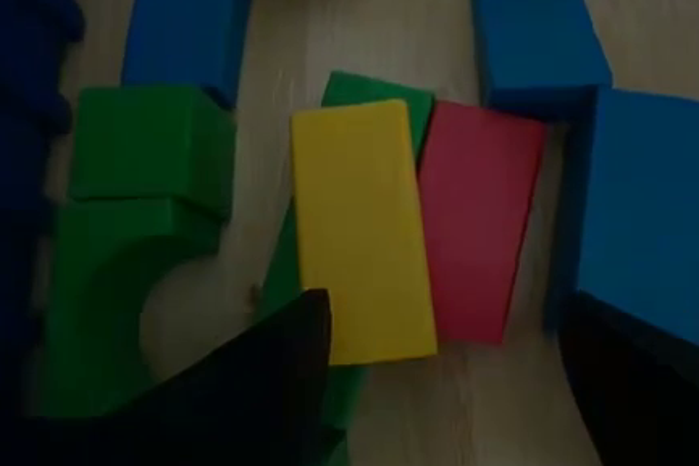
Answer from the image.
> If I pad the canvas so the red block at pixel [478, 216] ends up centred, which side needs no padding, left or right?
Left.
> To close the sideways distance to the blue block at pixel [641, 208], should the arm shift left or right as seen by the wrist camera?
Right.
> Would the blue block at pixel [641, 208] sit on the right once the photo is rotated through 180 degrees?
No.
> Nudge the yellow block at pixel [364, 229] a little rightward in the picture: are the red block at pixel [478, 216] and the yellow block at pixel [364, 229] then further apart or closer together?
Closer together.
